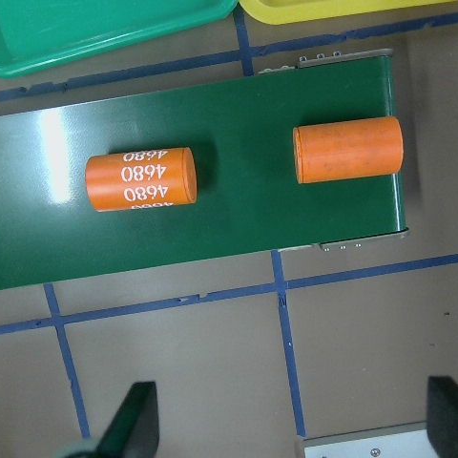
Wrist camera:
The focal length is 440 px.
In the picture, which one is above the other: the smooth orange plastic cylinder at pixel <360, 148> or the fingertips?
The smooth orange plastic cylinder at pixel <360, 148>
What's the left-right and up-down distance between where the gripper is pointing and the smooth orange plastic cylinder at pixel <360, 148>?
Right: 2.7 inches, up: 3.9 inches
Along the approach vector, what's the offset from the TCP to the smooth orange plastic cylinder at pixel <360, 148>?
7.9 inches
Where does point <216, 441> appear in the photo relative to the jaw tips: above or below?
Below
